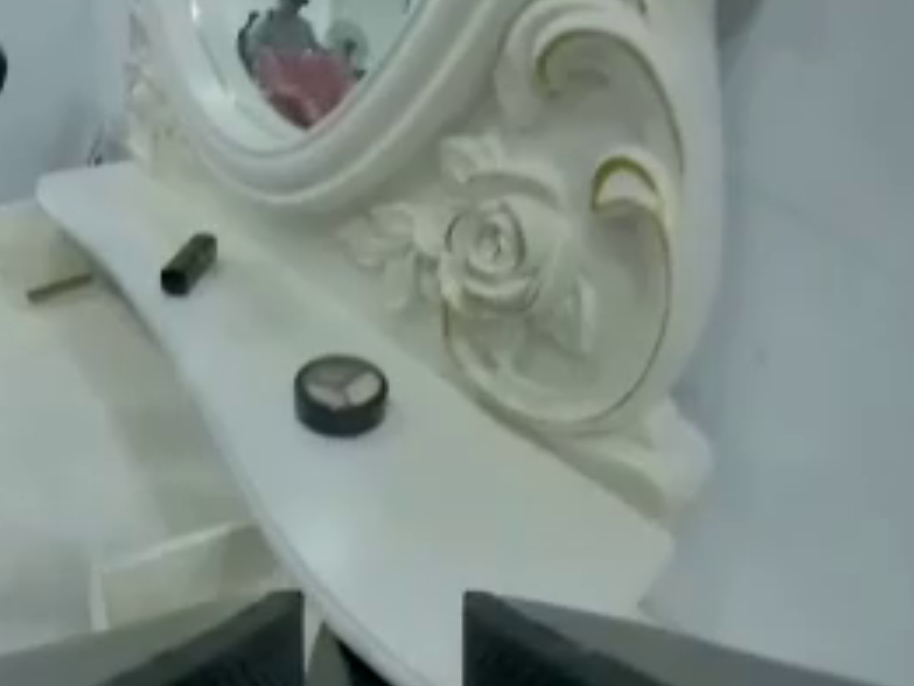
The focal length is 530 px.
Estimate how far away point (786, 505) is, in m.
0.198
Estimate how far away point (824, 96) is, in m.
0.148
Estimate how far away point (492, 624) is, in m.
0.093
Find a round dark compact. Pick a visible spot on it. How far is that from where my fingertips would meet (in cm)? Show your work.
Where the fingertips would meet: pixel (349, 591), depth ≈ 10.7 cm
Round dark compact: pixel (341, 390), depth ≈ 26.7 cm
Forward = object depth - fingertip depth = 26.7 - 10.7 = 16.0 cm
Right of the fingertips ≈ -1.4 cm
Down from the fingertips ≈ -2.9 cm
Total distance = sqrt(forward^2 + right^2 + down^2) = sqrt(16.0^2 + (-1.4)^2 + (-2.9)^2) = 16.3 cm
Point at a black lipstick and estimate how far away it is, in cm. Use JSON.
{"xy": [180, 260], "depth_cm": 36.8}
